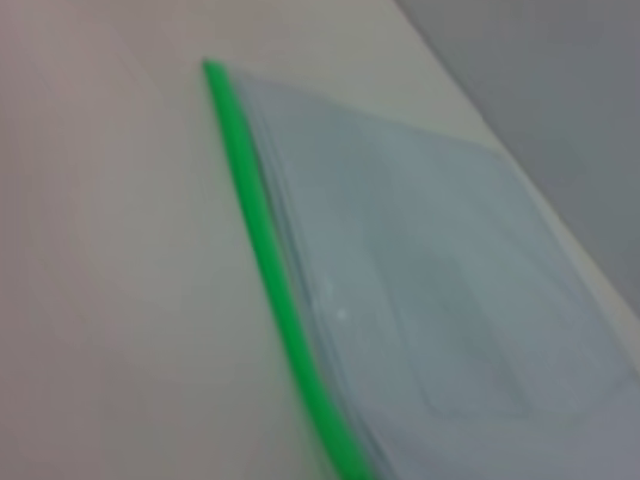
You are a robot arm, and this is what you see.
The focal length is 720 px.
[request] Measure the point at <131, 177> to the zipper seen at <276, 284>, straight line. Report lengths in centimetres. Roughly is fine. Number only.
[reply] 7
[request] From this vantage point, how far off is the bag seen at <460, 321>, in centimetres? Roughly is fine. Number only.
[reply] 36
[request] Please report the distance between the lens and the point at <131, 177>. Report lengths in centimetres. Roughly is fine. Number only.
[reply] 30
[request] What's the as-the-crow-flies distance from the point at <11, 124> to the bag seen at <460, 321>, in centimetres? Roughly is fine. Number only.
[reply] 22
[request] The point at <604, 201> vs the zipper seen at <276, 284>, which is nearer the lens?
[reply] zipper seen at <276, 284>
